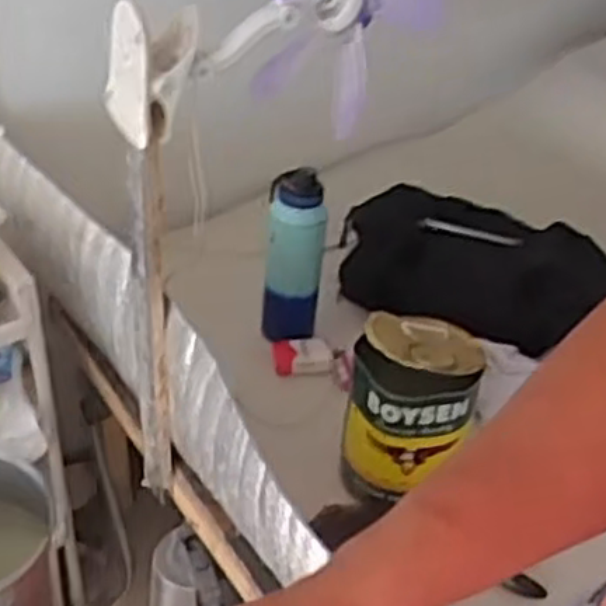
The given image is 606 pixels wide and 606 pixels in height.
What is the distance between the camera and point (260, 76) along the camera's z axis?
119.5 cm

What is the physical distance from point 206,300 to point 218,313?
0.03 m

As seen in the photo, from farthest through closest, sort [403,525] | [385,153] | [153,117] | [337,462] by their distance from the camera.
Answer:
[385,153] → [337,462] → [153,117] → [403,525]

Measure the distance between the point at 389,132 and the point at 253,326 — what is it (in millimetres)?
769

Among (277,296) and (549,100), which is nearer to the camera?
(277,296)

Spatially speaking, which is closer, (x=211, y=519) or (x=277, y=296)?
(x=211, y=519)

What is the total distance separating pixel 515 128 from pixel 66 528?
133.2 centimetres

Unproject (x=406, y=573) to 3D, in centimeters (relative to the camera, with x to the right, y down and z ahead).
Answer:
(4.4, 11.4, 40.6)

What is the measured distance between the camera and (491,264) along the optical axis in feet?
5.17

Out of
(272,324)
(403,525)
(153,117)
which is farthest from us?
(272,324)

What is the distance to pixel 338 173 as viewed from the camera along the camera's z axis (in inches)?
81.84

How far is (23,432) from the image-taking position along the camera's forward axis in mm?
1403

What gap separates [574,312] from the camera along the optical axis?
5.119 ft

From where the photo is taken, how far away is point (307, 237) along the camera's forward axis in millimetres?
1458

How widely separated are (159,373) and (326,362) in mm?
362

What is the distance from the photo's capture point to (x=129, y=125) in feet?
3.46

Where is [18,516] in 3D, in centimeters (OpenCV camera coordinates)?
(-11.9, 8.9, 40.4)

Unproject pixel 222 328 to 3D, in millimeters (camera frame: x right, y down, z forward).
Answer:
(-128, 41, 1534)

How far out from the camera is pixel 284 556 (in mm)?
939

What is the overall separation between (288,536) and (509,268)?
802 mm

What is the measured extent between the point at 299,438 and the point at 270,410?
6.4cm

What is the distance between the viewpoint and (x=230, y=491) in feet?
3.41

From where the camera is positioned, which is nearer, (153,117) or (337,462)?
(153,117)
